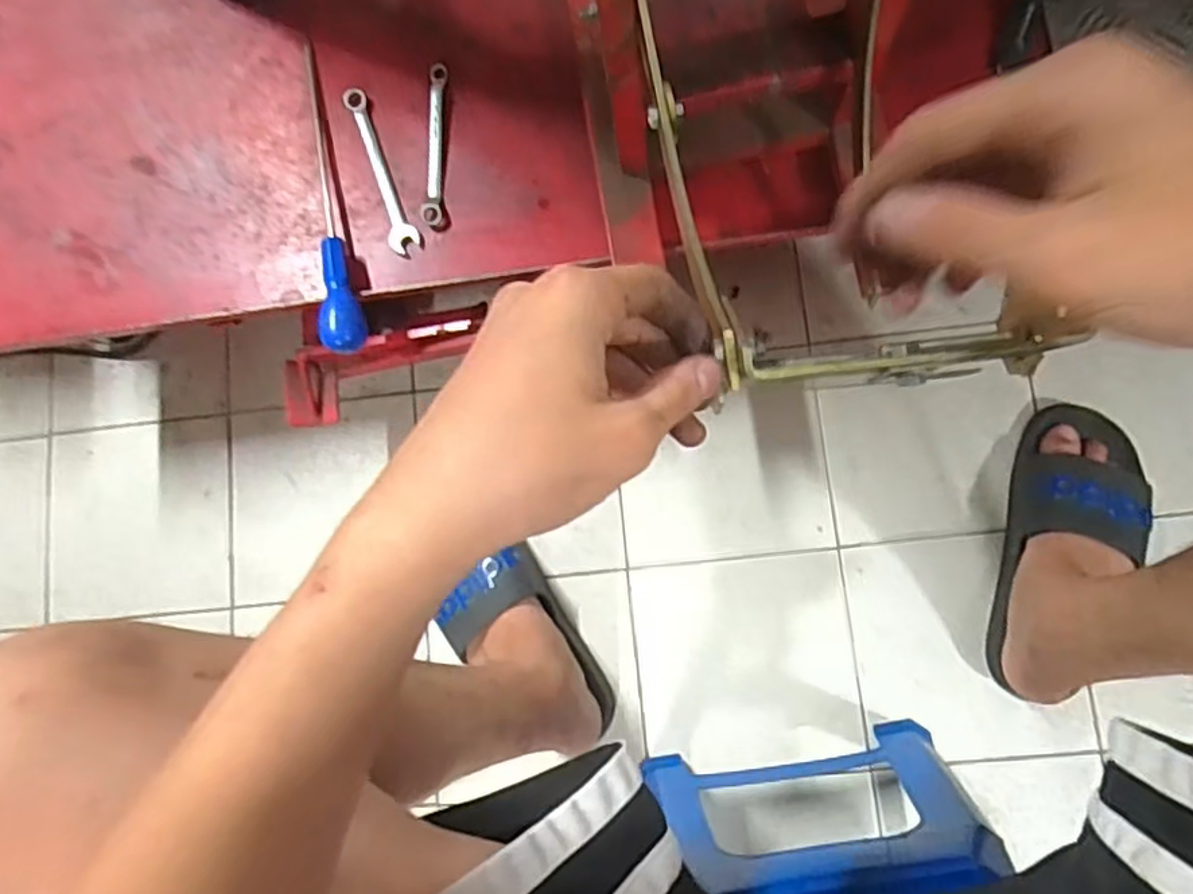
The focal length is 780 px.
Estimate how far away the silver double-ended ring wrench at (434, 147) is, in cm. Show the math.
Opposite edges: (435, 63), (433, 230)
Physical size parallel to the image plane ≈ 13.4 cm
Size in the image = √((435 − 433)² + (230 − 63)²) = 167 px
Depth = focal length × physical size / size in the image = 780 × 13.4 / 167 = 62.6 cm
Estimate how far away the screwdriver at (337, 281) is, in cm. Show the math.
Opposite edges: (309, 42), (325, 349)
Physical size parallel to the image plane ≈ 24.2 cm
Size in the image = √((325 − 309)² + (349 − 42)²) = 307 px
Depth = focal length × physical size / size in the image = 780 × 24.2 / 307 = 61.5 cm
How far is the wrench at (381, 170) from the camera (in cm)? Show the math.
Opposite edges: (345, 91), (410, 257)
Physical size parallel to the image plane ≈ 14.5 cm
Size in the image = √((410 − 345)² + (257 − 91)²) = 178 px
Depth = focal length × physical size / size in the image = 780 × 14.5 / 178 = 63.5 cm
